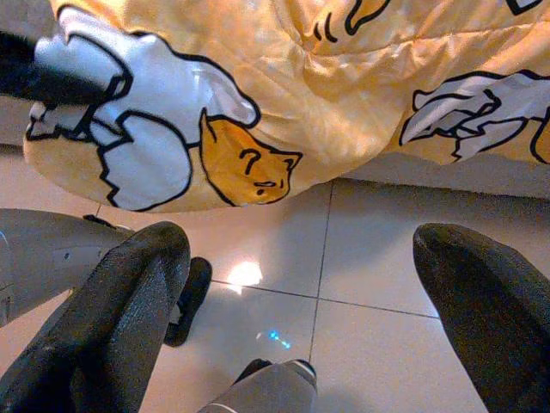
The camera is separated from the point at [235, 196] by 448 mm.
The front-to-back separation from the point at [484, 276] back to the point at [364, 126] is 366 mm.
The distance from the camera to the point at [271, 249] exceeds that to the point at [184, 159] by 389 mm.
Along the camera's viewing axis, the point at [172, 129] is 336 mm out.
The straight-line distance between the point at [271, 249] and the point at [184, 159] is 425 mm.
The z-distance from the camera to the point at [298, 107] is 368 mm.
